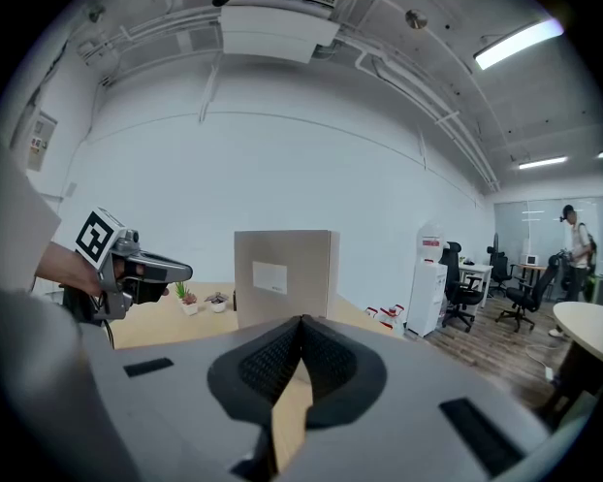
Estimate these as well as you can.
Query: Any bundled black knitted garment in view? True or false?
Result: False
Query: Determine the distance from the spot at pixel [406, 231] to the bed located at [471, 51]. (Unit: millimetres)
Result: Not in the image
Query: Where in the image can you see any box?
Result: [282, 273]
